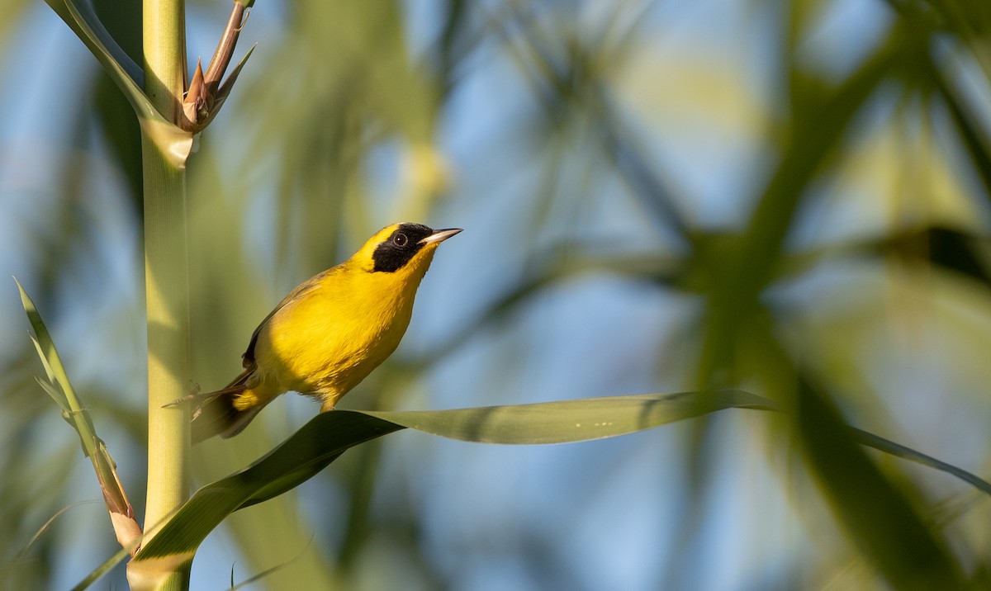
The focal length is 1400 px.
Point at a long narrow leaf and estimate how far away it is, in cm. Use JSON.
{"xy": [452, 426], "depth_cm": 45.9}
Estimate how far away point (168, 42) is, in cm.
48.4
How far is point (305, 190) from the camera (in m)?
0.61
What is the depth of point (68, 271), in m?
0.62
